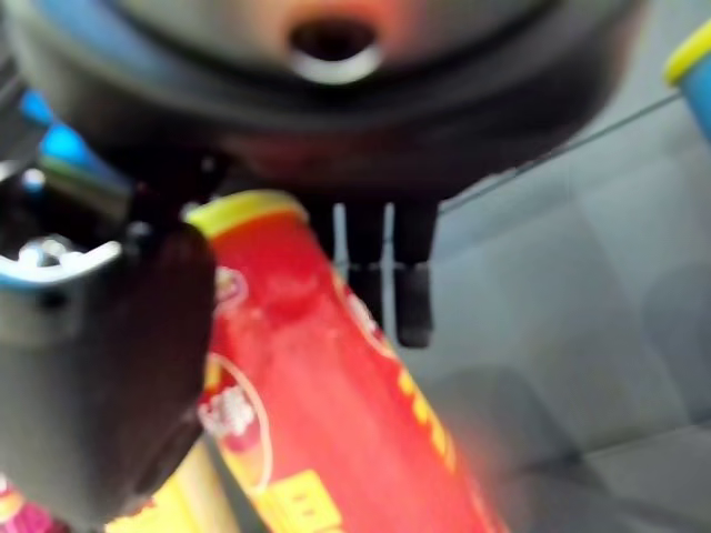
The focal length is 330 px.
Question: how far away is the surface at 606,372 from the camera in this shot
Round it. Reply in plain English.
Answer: The camera is separated from the surface at 606,372 by 23 centimeters.

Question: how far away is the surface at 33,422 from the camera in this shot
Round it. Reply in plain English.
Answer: The camera is separated from the surface at 33,422 by 6 centimeters.

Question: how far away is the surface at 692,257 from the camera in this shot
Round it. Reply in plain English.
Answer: The camera is separated from the surface at 692,257 by 21 centimeters.

